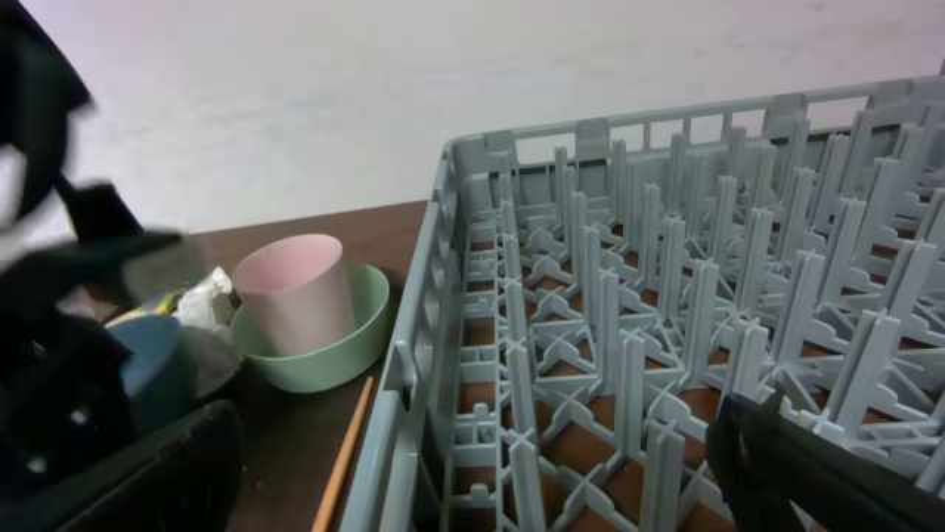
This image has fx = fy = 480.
> To get the green bowl seen at x=313, y=371 centred in the shot as soon as possible, should the camera turn right or left?
(A) right (B) left
B
> Would the pink cup seen at x=303, y=265 be cut away before the middle if you cropped the photo bit by bit from its right side?
(A) yes (B) no
B
> Swinging the camera to the left, is the green bowl seen at x=313, y=371 lost from view later or earlier than the middle of the current shot?
(A) later (B) earlier
A
